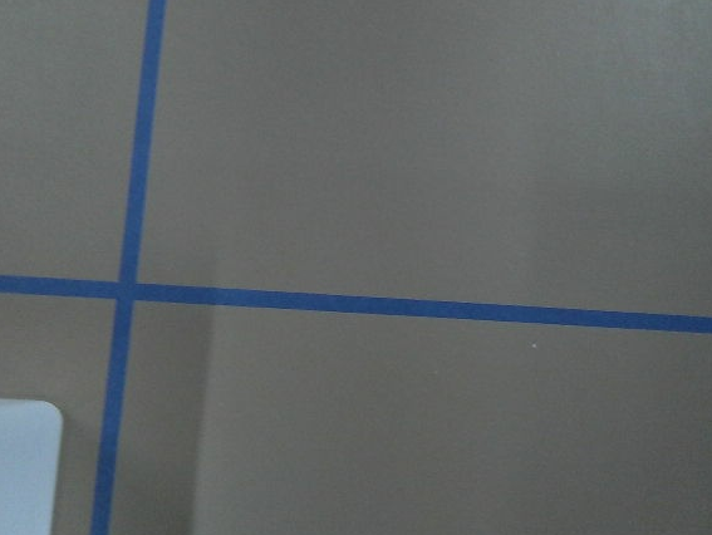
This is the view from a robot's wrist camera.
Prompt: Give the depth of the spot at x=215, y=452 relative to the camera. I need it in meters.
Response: 0.330 meters

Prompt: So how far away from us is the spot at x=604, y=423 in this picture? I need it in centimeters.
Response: 34.6 centimeters

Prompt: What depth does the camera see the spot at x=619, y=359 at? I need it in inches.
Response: 13.8 inches

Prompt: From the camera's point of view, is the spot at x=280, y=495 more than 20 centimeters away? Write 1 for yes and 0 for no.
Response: 1

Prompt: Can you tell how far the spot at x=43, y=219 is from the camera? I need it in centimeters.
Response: 33.6 centimeters

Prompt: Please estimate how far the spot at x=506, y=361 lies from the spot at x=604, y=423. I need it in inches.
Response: 2.8 inches

